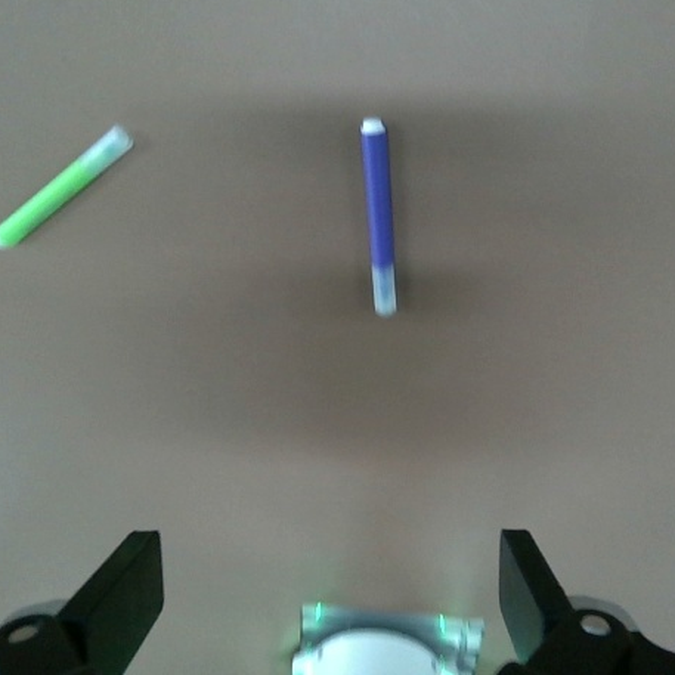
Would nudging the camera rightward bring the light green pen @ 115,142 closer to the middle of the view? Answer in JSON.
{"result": "no"}
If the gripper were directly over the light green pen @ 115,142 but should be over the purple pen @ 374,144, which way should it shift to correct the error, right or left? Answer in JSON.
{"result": "right"}
